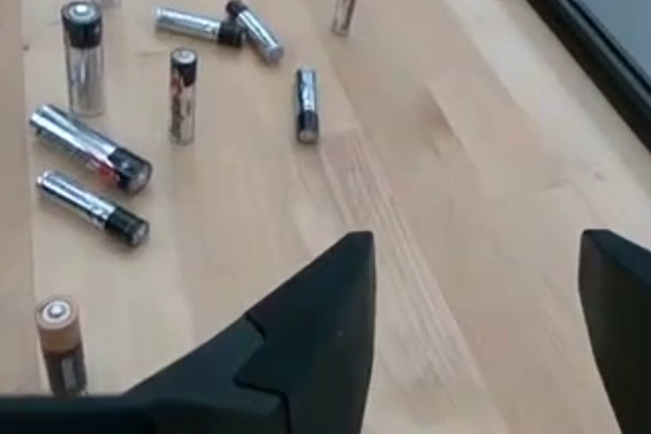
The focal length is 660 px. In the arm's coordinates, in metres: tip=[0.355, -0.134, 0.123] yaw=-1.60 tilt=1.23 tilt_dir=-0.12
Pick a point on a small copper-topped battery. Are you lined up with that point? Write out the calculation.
Small copper-topped battery: pixel (61, 343)
Spot straight below the gripper: below the picture
Offset right in the picture ≈ -0.083 m
Offset up in the picture ≈ 0.027 m
Picture right, in the arm's axes = (cos(yaw), sin(yaw)) = (cos(-1.60), sin(-1.60)) = (-0.029, -1.000)
Picture up, in the arm's axes = (-sin(yaw), cos(yaw)) = (1.000, -0.029)
Move = offset right × picture right + offset up × picture up = -0.083 × (-0.029, -1.000) + 0.027 × (1.000, -0.029) = (0.029, 0.082) m
Goal = tip + move = (0.355, -0.134) + (0.029, 0.082) = (0.384, -0.052) m
Distance to move = √(0.029² + 0.082²) = 0.087 m
Lined up (within 0.02 m)? 0.087 ≥ 0.02, so no
